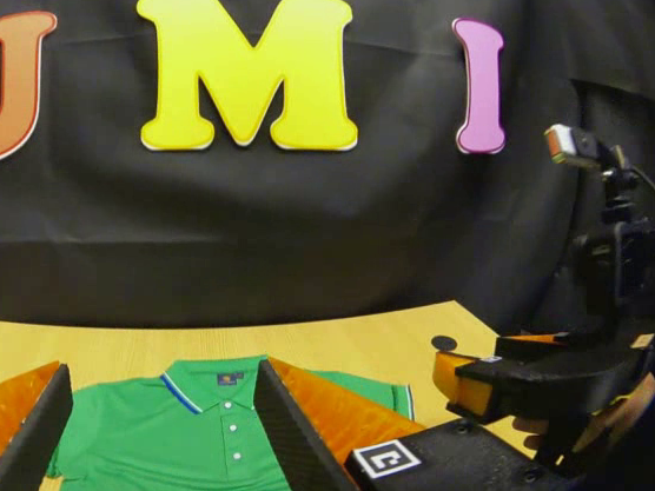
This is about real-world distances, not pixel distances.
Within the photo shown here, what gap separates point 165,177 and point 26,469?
0.529 metres

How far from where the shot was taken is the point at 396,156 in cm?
63.9

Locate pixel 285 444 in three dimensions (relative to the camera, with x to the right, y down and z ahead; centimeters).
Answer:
(-0.7, 7.6, 11.3)

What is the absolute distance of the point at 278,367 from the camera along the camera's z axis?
0.147 m

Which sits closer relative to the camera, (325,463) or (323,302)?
(325,463)

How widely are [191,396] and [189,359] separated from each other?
9.4 cm

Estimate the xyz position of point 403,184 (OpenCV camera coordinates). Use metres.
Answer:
(0.143, -0.118, 0.668)

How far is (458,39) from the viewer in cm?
64.1

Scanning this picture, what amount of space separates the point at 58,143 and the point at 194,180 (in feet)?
0.761

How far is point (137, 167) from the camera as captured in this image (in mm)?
504

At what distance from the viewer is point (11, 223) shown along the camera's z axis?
1.467 ft

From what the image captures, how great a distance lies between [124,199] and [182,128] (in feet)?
0.515

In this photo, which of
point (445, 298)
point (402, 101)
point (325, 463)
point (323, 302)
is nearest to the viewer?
point (325, 463)

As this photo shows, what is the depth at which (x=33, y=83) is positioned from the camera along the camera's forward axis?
1.306 feet

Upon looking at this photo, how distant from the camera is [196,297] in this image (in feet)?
2.035

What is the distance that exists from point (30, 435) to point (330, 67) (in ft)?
2.093

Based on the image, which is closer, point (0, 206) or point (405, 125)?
point (0, 206)

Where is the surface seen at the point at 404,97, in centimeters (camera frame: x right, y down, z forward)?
(16.0, -28.6, 62.7)

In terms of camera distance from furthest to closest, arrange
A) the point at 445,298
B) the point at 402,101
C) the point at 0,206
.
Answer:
the point at 445,298
the point at 402,101
the point at 0,206

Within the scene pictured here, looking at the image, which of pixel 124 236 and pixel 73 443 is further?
pixel 124 236

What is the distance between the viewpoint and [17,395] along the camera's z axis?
0.278ft

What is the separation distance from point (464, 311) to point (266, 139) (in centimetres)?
58.1

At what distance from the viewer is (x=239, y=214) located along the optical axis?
58.5 cm
